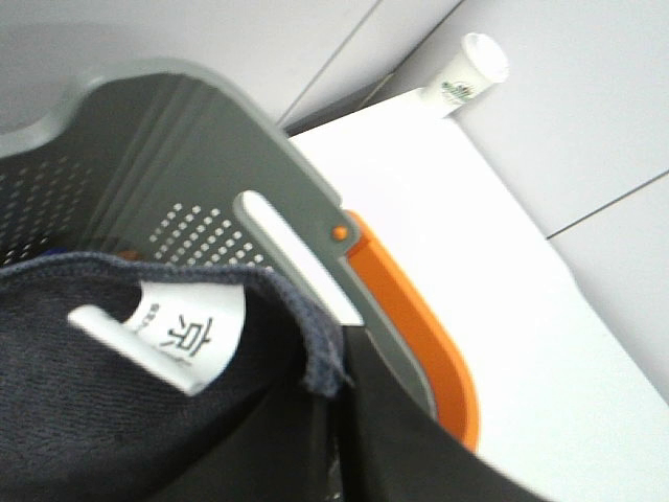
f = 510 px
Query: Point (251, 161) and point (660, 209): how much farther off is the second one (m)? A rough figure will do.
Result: 0.49
